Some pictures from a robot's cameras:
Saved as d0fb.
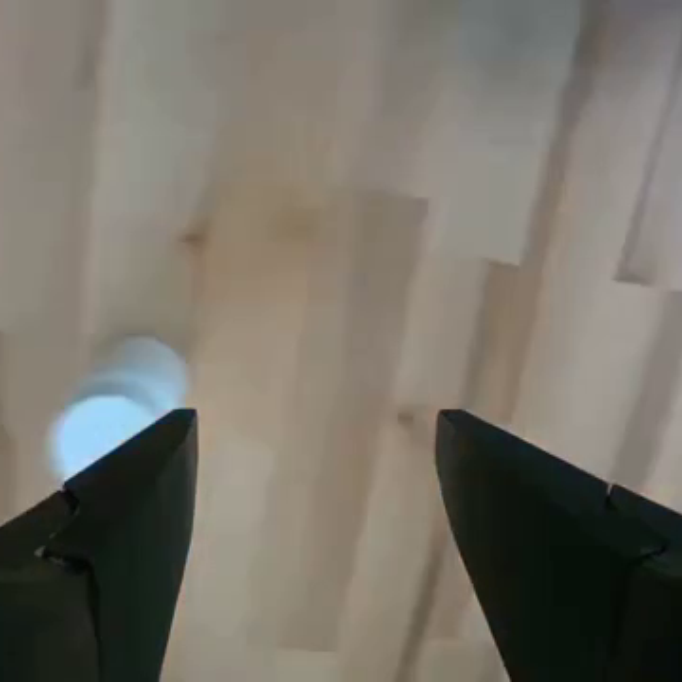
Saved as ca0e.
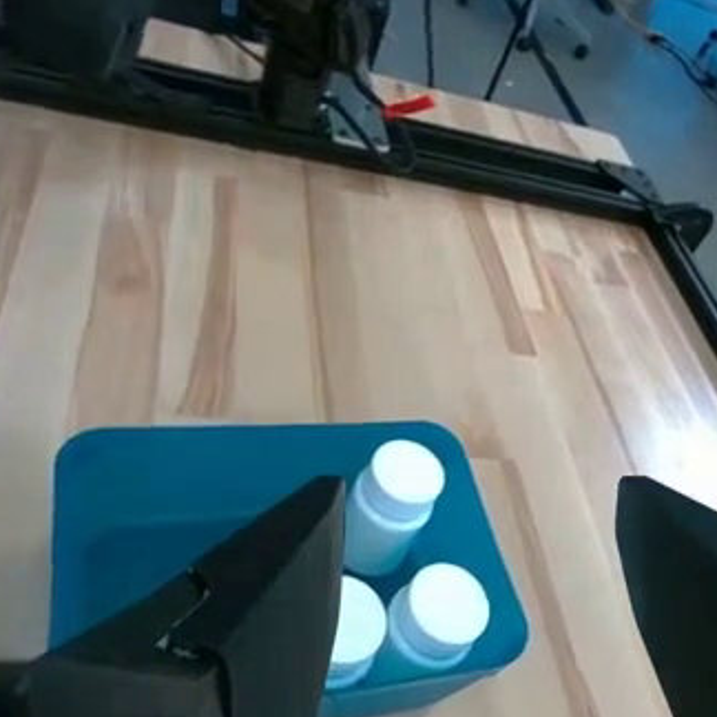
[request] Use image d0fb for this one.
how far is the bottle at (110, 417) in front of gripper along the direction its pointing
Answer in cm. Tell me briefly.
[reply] Looks like 7.3cm.
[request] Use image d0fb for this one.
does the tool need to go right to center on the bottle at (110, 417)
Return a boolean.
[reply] false
